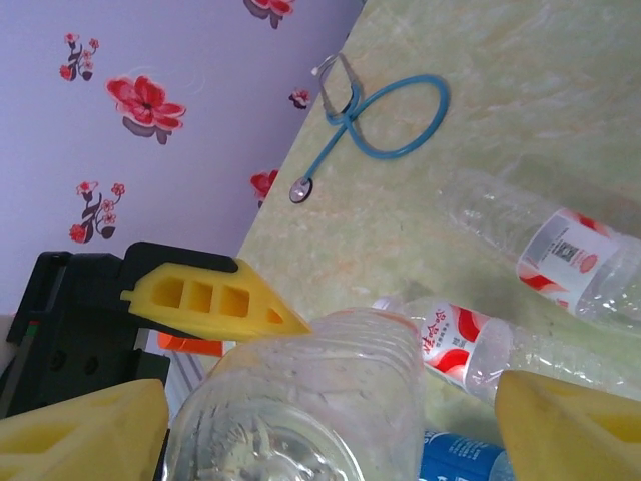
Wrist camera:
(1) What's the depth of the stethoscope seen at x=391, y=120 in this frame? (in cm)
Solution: 52 centimeters.
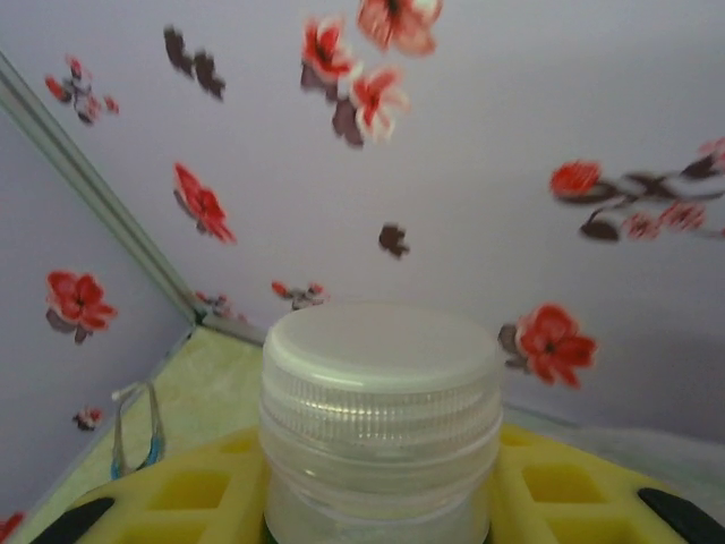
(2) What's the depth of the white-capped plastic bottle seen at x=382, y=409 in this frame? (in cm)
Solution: 6 centimeters.
